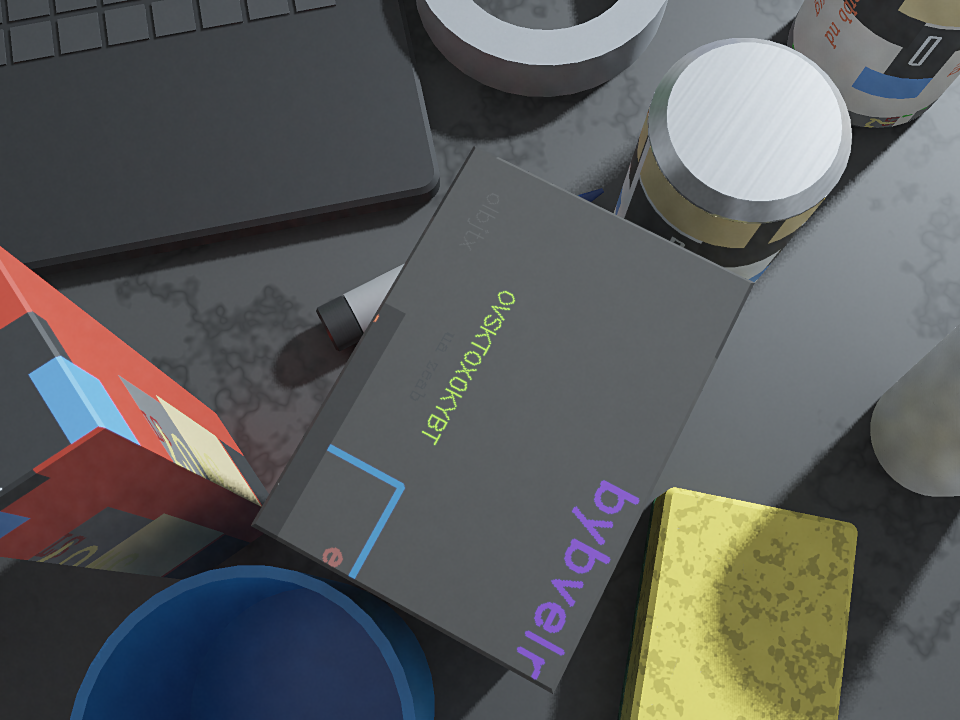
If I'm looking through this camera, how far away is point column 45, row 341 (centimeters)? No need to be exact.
Looks like 19 centimetres.
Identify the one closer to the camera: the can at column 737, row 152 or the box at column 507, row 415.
The box is closer to the camera.
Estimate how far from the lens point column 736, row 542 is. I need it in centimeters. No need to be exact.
Depth: 33 centimetres.
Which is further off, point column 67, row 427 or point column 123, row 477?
Point column 123, row 477 is farther.
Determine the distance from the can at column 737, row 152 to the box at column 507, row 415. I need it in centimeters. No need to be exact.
Looks like 10 centimetres.
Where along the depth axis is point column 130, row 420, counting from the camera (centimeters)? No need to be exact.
Its depth is about 21 centimetres.
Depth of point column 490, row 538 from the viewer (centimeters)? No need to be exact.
20 centimetres from the camera.
